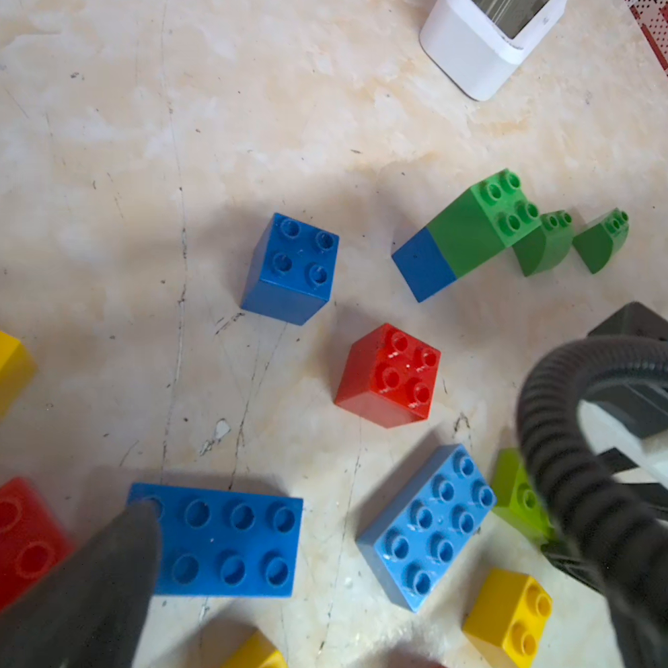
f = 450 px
alignment offset from the gripper axis to the green brick seen at (489, 217):
right: 5.2 centimetres and up: 1.4 centimetres
the blue square brick seen at (292, 265) alignment move from the tool axis:
left: 3.5 centimetres and up: 0.4 centimetres
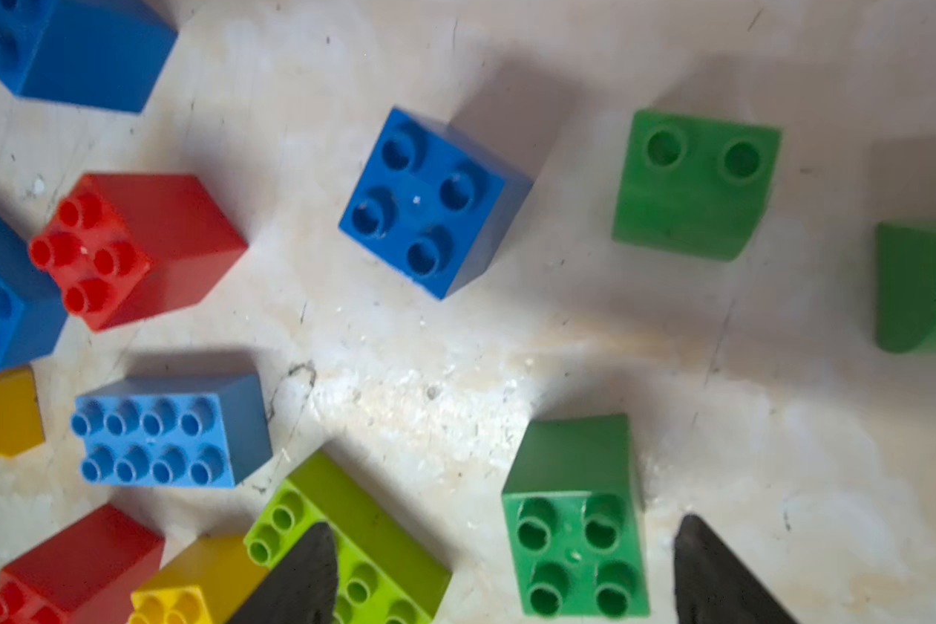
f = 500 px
alignment offset from the gripper axis to the blue brick seen at (48, 18):
left: 12.4 centimetres and up: 8.5 centimetres
